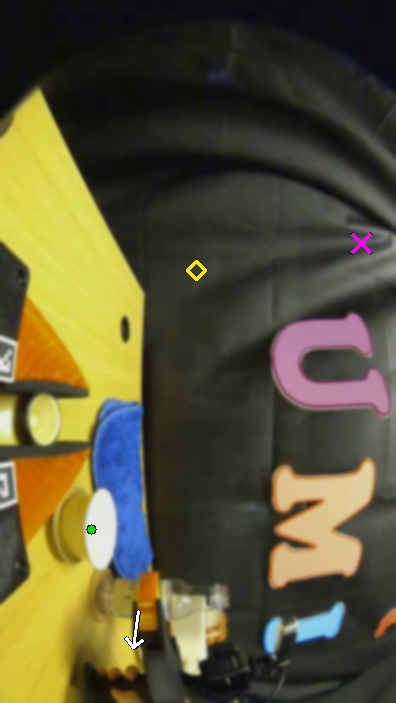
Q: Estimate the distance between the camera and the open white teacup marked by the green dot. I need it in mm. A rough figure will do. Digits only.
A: 189
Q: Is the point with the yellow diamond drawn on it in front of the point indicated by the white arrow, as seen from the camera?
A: No.
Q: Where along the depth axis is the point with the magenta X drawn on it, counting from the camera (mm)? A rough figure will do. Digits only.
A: 585
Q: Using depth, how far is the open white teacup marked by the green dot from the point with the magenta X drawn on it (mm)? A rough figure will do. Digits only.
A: 867
